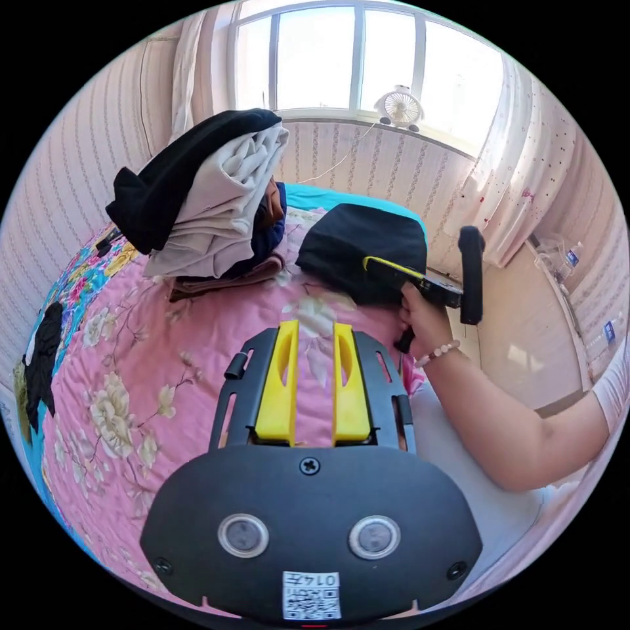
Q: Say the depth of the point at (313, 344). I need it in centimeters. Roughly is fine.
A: 31 cm
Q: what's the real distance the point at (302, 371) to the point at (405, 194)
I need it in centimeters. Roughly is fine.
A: 134 cm
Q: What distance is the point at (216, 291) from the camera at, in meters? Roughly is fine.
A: 0.37 m
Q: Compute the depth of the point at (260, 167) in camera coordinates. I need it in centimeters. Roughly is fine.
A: 22 cm
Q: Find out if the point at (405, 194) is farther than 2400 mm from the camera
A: no
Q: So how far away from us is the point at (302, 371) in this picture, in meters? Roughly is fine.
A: 0.28 m
